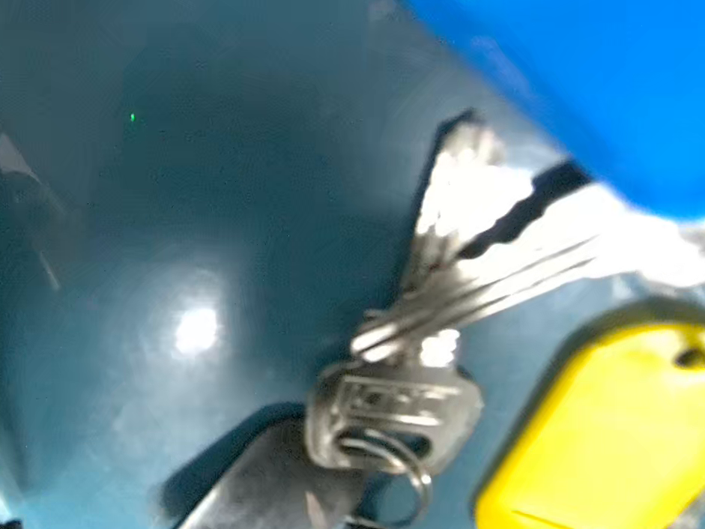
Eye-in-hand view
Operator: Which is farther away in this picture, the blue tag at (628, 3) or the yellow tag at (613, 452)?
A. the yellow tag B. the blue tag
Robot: A. the yellow tag
